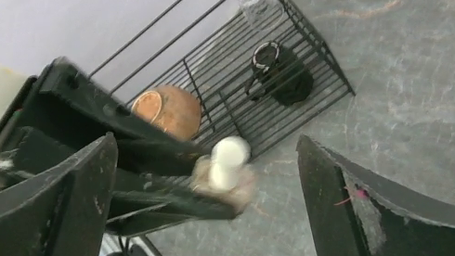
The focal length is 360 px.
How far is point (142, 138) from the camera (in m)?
0.212
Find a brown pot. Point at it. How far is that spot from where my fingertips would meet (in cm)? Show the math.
Where the fingertips would meet: pixel (207, 144), depth: about 14.9 cm
Brown pot: pixel (169, 107), depth: about 57.1 cm
Forward = object depth - fingertip depth = 57.1 - 14.9 = 42.2 cm
Right of the fingertips: about -6.5 cm
Down from the fingertips: about 0.0 cm
Total distance = sqrt(forward^2 + right^2 + down^2) = sqrt(42.2^2 + (-6.5)^2 + 0.0^2) = 42.7 cm
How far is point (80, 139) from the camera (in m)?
0.208
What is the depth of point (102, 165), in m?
0.129
